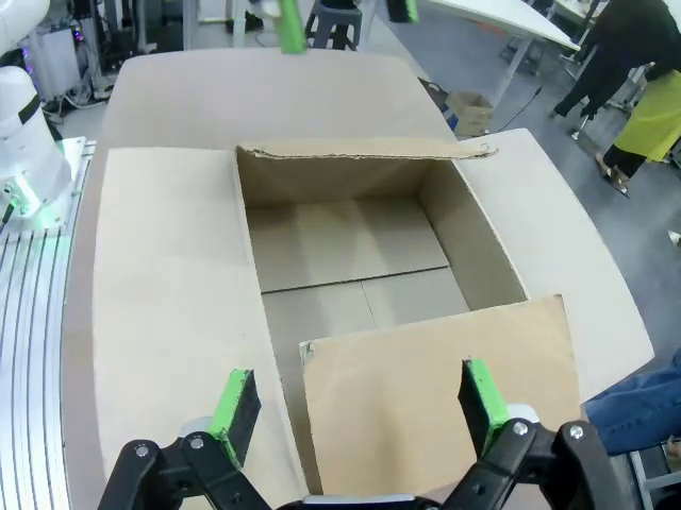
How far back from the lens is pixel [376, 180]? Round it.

19 inches

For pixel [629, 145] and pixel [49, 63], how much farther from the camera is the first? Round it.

20 inches

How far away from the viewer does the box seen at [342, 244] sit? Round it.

18 inches

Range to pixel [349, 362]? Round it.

10 inches

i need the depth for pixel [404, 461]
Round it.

9 inches

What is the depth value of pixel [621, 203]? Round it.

90 inches

